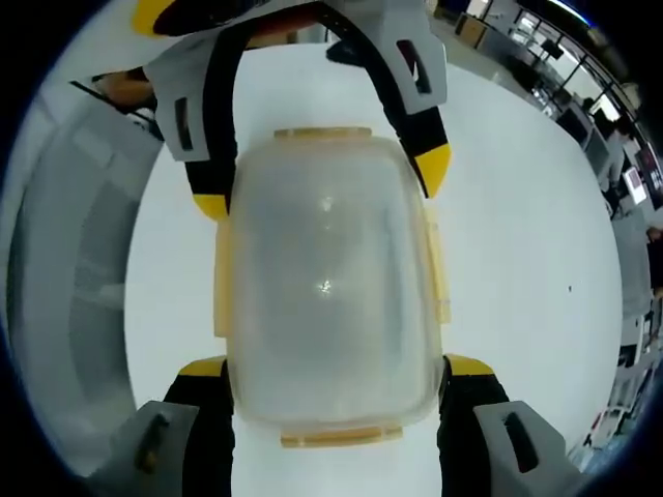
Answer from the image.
Operator: Which is nearest the camera out of the spot at (452, 205) and the spot at (379, 185)?
Robot: The spot at (379, 185).
Operator: Can you tell me which is farther away, the spot at (283, 255) or the spot at (494, 173)?
Robot: The spot at (494, 173).
Operator: Work out how much farther the spot at (319, 97) lies from the camera than the spot at (507, 308) does. No need to be exact. Spell it out.
Robot: Six centimetres.
Operator: Next, the distance between the spot at (326, 246) and the spot at (494, 173). No need to be exact. Spell it out.
Robot: Twenty-four centimetres.
Operator: What's the range from the camera to the spot at (326, 246)? No need to be exact. Spell it out.
Robot: Sixteen centimetres.
